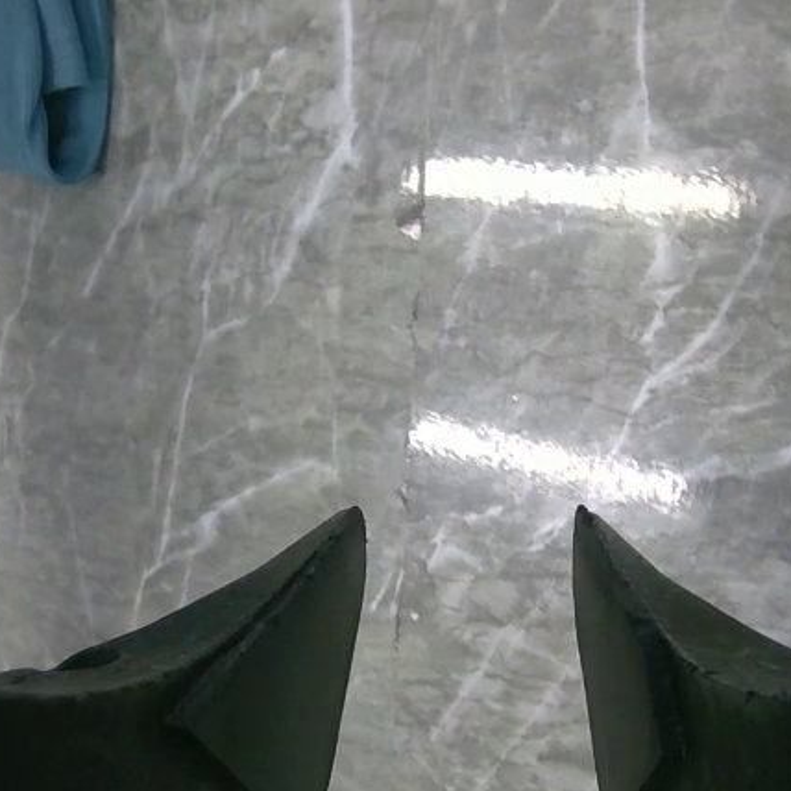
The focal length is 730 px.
> Sideways, where's the cloth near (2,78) compared to the fingertips? Use a full sentence.
Lining my fingers up with the cloth takes a sideways move of 0.205 m to the left.
> Suppose you drive the end effector forward by 0.6 m. Would you still come up short of the cloth? (Y/N)
N
